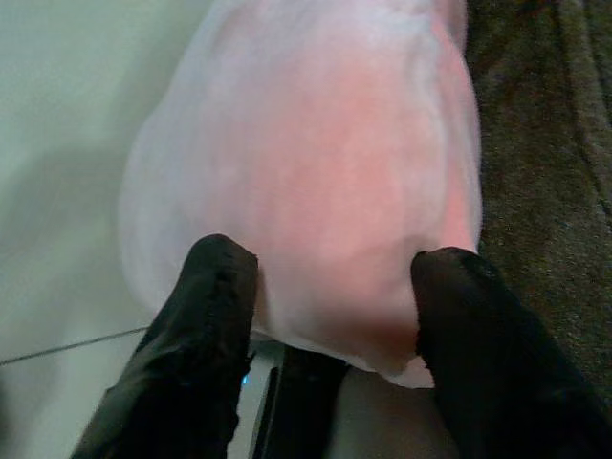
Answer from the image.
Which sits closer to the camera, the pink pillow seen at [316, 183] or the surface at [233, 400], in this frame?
surface at [233, 400]
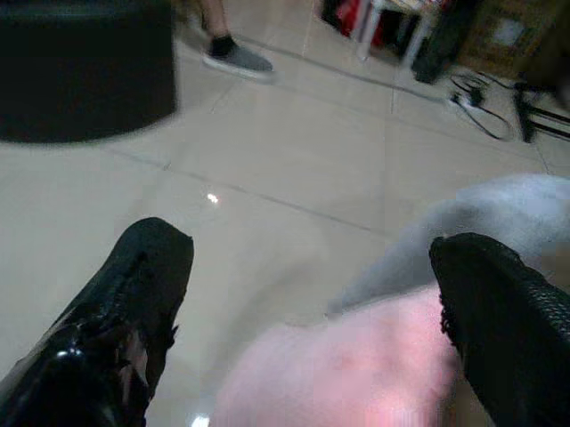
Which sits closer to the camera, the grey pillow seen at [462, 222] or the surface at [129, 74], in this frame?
grey pillow seen at [462, 222]
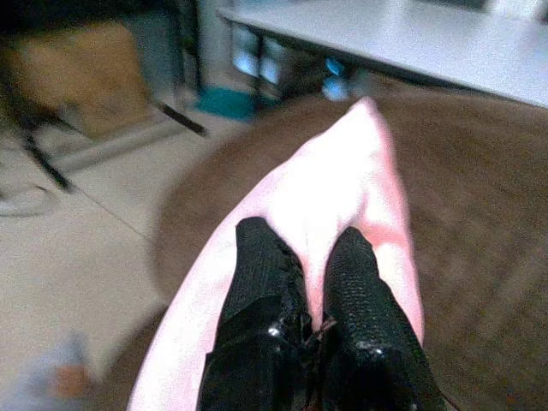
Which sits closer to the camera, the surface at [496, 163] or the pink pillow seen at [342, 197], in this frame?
pink pillow seen at [342, 197]
